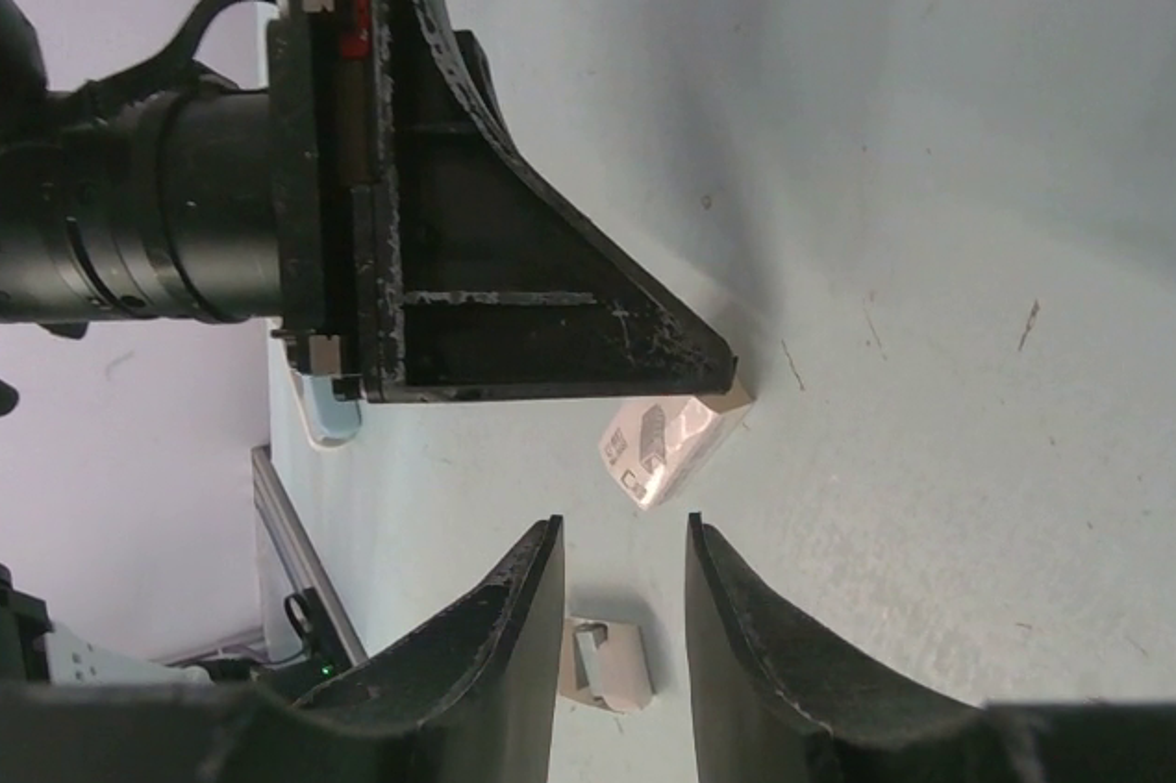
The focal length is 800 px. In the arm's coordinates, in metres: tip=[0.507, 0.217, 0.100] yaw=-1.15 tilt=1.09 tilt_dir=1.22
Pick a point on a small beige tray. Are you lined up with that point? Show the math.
Small beige tray: pixel (608, 669)
Where the gripper would land if lowered vertically: (899, 468)
Gap right in the image ≈ -0.107 m
Gap up in the image ≈ -0.097 m
Image right, in the arm's axes = (cos(yaw), sin(yaw)) = (cos(-1.15), sin(-1.15)) = (0.408, -0.913)
Image up, in the arm's axes = (-sin(yaw), cos(yaw)) = (0.913, 0.408)
Move = gap right × image right + gap up × image up = -0.107 × (0.408, -0.913) + (-0.097) × (0.913, 0.408) = (-0.132, 0.058) m
Target = tip + move = (0.507, 0.217) + (-0.132, 0.058) = (0.375, 0.275) m
Distance to move = √((-0.132)² + 0.058²) = 0.144 m
Lined up (within 0.02 m)? 0.144 ≥ 0.02, so no
